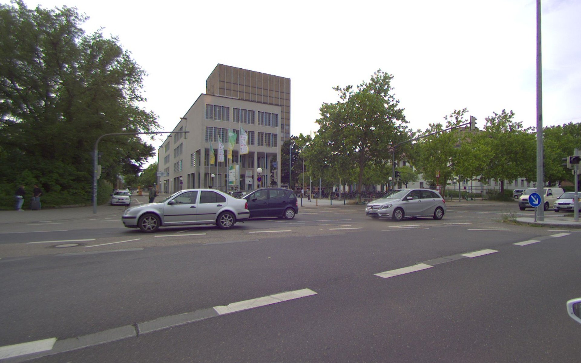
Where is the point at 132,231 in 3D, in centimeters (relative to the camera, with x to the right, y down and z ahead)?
(-517, 148, 960)

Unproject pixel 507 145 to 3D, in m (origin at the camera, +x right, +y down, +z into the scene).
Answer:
(28.49, -4.89, 39.45)

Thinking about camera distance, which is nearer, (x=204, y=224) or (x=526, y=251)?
(x=526, y=251)

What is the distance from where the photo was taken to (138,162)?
79.2m

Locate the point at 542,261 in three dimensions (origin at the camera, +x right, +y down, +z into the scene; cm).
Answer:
(521, 156, 621)

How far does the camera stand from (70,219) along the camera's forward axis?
1444 centimetres

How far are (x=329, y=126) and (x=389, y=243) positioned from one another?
21.8m

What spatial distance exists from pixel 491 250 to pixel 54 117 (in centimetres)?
3149

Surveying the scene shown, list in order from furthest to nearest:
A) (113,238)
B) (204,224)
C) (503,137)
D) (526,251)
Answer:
(503,137)
(204,224)
(113,238)
(526,251)

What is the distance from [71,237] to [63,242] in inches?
29.5

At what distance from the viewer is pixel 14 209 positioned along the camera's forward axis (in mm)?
19133

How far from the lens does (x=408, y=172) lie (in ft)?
197

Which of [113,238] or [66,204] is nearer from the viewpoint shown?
[113,238]

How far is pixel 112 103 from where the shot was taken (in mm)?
26215

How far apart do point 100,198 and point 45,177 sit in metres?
9.62

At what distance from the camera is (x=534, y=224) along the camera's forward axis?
40.4 ft

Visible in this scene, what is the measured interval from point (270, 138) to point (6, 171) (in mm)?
45856

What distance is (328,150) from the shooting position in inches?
1095

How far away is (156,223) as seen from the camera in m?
9.92

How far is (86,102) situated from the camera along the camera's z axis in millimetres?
27021

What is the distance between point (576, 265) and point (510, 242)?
253cm

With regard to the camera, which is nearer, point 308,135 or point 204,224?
point 204,224

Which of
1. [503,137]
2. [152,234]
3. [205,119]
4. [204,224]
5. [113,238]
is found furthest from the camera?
[205,119]
